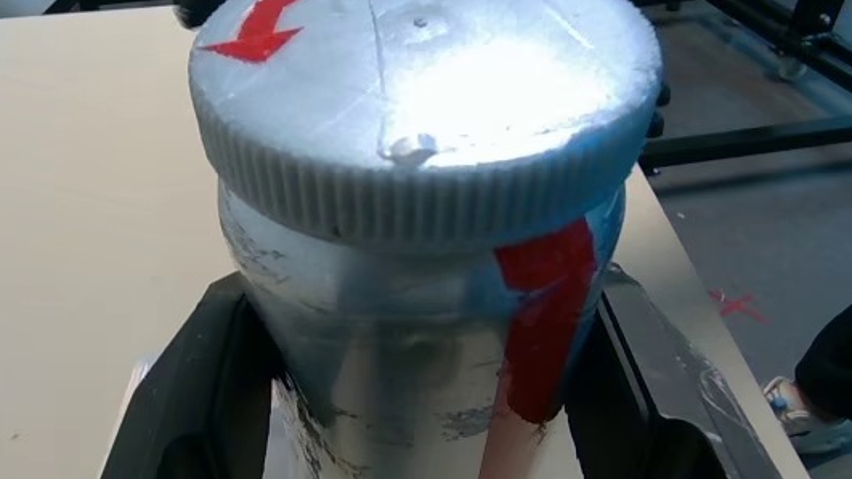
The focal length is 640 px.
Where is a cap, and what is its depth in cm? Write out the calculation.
Position in the image: (435, 98)
Edge pixels: (193, 98), (655, 98)
Apparent size = 655 - 193 = 462 px
Real size ≈ 5.5 cm
Depth = focal length × real size / apparent size = 640 × 5.5 / 462 = 7.6 cm
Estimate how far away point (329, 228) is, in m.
0.073
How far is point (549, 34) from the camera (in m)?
0.081
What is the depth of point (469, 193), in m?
0.069
